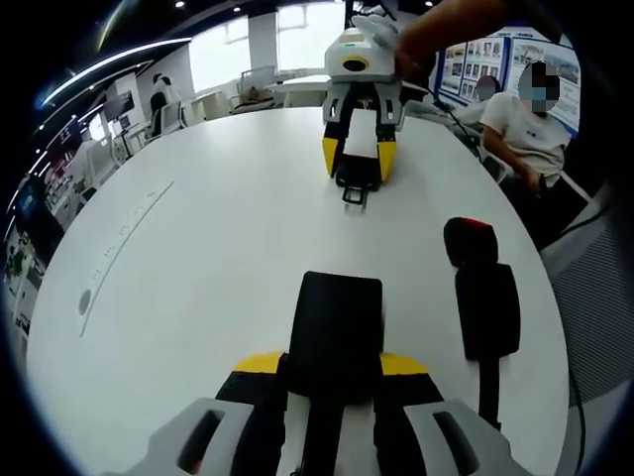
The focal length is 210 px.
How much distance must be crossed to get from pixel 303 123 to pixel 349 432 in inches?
21.01

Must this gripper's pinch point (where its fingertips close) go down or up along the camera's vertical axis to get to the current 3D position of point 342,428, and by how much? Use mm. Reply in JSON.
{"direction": "down", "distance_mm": 47}

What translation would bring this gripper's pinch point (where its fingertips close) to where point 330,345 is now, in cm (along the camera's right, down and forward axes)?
(-0.1, -1.3, -1.6)

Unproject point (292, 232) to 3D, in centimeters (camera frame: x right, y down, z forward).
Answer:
(-3.1, -2.1, 19.5)

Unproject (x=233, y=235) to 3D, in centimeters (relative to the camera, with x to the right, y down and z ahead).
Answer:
(-9.2, -2.0, 19.4)

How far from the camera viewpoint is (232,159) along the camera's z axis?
1.011 ft

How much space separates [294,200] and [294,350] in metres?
0.17

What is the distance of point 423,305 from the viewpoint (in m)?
0.15

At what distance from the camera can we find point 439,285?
0.16 metres

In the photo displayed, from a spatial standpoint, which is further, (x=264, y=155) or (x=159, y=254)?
(x=264, y=155)

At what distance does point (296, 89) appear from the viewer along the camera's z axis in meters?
1.37

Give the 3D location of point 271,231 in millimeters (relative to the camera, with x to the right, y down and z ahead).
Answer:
(-52, -23, 196)

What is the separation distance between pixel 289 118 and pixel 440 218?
45.9 centimetres

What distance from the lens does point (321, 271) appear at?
0.551 feet

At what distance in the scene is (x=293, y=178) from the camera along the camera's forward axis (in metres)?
0.26

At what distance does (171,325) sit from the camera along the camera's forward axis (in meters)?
0.13

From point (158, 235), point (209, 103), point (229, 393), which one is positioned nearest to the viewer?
point (229, 393)

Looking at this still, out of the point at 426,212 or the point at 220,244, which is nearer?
the point at 220,244

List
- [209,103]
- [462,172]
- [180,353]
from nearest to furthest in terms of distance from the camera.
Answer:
1. [180,353]
2. [462,172]
3. [209,103]

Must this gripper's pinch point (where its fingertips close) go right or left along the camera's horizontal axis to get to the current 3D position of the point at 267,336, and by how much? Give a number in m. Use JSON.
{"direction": "left", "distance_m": 0.044}

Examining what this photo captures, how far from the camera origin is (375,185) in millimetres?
230

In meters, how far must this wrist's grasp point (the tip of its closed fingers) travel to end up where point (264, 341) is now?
0.05

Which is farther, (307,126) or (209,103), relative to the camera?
(209,103)

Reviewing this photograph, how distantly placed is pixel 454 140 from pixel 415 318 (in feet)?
1.68

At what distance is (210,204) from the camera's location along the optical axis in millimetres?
228

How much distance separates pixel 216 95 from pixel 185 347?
4.09 m

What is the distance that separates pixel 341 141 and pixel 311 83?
1.65 m
